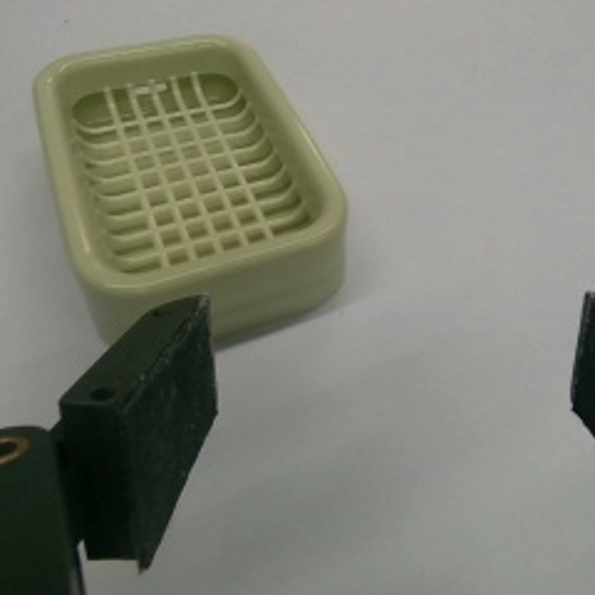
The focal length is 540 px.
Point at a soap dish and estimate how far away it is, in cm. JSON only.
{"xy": [202, 202], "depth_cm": 18.5}
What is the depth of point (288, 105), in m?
0.199
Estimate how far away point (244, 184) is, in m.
0.193
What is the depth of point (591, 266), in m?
0.206
